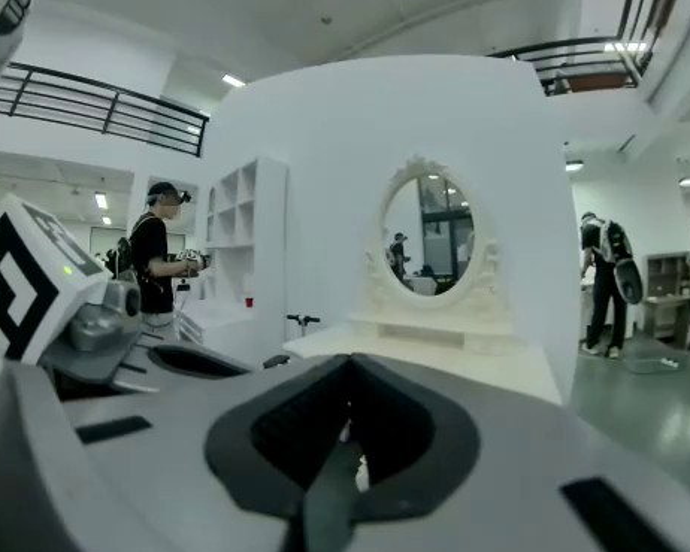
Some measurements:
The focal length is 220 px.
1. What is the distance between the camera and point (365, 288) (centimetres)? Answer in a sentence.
The depth of point (365, 288) is 116.4cm.
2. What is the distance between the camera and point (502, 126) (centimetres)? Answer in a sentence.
The depth of point (502, 126) is 71.8cm.
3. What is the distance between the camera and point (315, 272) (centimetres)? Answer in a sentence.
The depth of point (315, 272) is 142.2cm.
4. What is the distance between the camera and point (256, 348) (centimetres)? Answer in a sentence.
The depth of point (256, 348) is 144.0cm.
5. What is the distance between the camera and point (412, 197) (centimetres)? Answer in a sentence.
The depth of point (412, 197) is 103.2cm.
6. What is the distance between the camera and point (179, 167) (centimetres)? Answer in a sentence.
The depth of point (179, 167) is 270.3cm.
